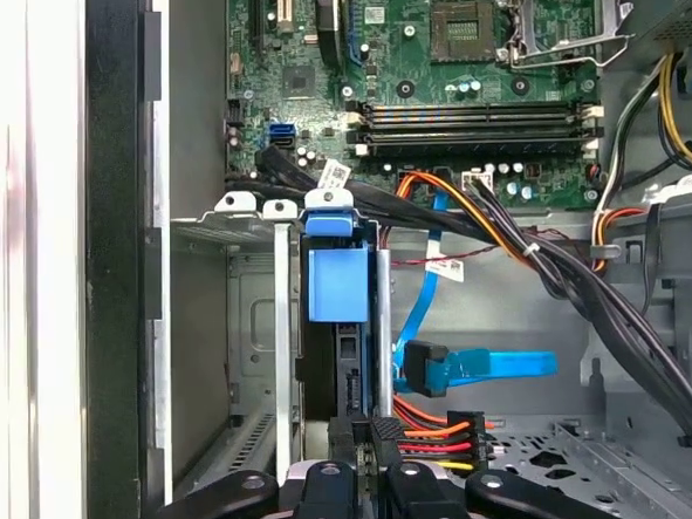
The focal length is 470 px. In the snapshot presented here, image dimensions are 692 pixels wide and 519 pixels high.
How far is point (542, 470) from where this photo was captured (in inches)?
10.25

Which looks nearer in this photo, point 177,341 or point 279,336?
point 279,336

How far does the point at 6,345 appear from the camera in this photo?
339mm

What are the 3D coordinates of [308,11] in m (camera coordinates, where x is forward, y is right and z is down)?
(0.317, -0.026, -0.171)

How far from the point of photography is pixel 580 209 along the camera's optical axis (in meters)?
0.318

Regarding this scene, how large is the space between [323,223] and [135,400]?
88 mm

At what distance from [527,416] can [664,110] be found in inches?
8.48

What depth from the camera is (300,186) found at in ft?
0.845

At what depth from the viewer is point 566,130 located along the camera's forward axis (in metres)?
0.300

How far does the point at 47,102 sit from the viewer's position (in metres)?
0.342

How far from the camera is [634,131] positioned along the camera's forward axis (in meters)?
0.319

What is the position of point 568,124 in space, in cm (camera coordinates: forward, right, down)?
(30.1, 14.3, -8.7)

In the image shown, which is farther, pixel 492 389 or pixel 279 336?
pixel 492 389

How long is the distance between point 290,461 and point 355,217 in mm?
94

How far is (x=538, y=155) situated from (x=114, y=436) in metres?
0.287

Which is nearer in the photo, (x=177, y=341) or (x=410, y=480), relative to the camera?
(x=410, y=480)

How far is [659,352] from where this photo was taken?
210 millimetres
